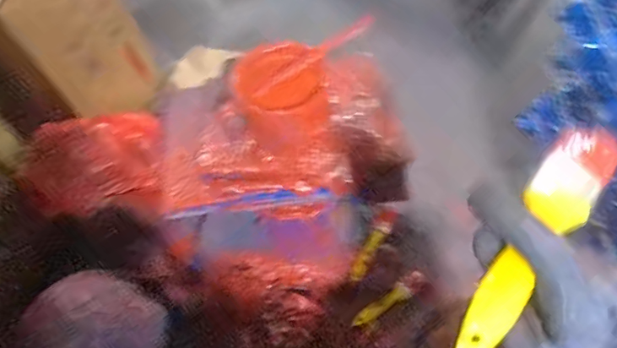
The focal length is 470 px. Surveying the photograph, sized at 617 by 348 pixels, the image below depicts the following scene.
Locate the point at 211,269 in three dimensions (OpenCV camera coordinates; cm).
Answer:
(-19.0, 18.7, 93.8)

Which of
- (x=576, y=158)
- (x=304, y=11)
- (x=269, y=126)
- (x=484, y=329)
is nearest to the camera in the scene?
(x=484, y=329)

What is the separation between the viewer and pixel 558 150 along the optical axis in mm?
277

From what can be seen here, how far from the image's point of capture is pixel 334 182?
27.27 inches

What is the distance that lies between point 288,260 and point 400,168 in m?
0.30

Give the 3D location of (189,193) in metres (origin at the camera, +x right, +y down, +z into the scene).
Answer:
(-0.186, 0.030, 0.750)

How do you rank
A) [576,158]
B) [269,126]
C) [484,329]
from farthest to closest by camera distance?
1. [269,126]
2. [576,158]
3. [484,329]

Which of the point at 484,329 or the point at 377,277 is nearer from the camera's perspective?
the point at 484,329

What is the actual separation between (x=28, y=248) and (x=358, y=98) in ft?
2.08

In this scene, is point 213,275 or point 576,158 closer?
point 576,158

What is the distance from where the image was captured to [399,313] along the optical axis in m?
0.86

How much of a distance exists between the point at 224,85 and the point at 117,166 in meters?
0.26

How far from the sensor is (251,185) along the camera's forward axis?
0.73 meters

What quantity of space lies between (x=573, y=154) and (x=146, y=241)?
823mm

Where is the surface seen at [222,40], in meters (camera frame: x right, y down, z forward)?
(-0.340, -0.530, 1.876)

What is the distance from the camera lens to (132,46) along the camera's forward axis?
1193 millimetres

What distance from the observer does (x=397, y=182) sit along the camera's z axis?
740mm

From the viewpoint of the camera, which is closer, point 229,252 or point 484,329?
point 484,329

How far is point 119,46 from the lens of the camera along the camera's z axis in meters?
1.17

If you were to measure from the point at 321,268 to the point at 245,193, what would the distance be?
24.2cm

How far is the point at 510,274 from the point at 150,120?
78.9 cm

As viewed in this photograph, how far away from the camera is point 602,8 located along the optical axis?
0.60 meters

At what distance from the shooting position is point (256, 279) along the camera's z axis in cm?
92.4
